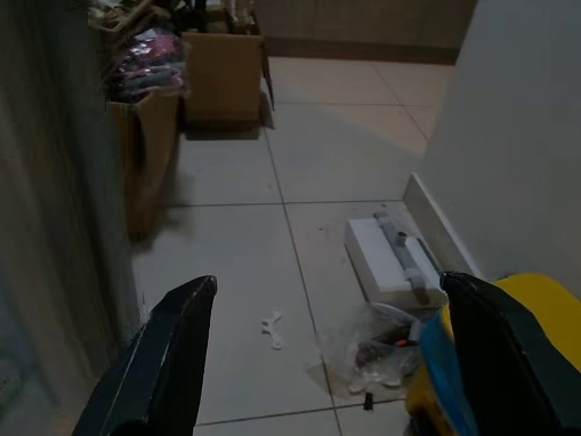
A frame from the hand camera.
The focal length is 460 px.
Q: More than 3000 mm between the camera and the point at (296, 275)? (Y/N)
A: N
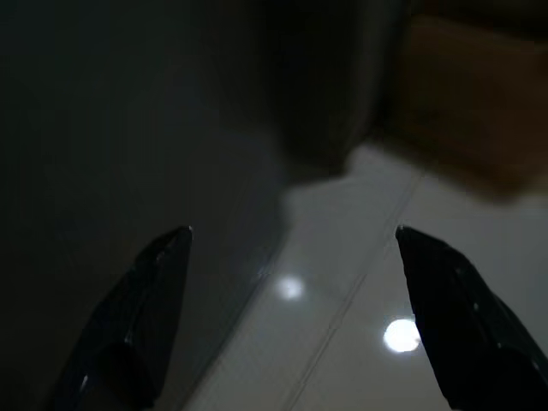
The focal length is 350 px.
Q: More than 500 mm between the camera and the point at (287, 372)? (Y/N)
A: Y
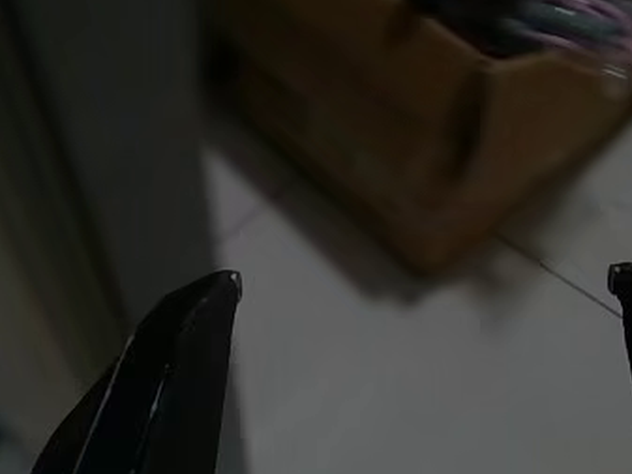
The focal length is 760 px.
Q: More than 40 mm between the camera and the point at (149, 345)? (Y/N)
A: Y
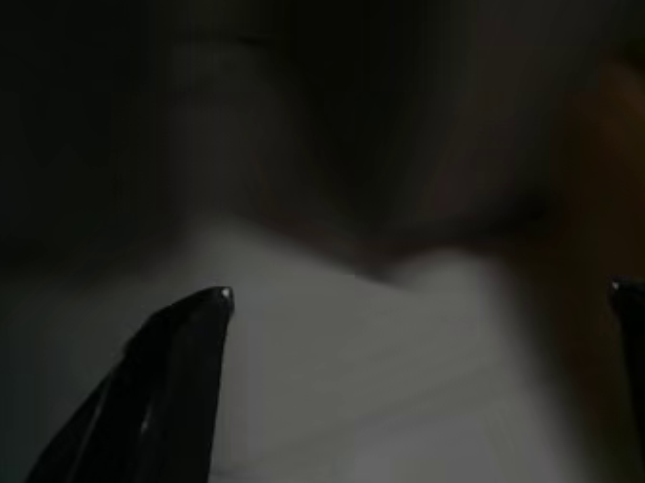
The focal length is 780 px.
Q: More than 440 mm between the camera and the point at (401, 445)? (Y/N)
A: Y
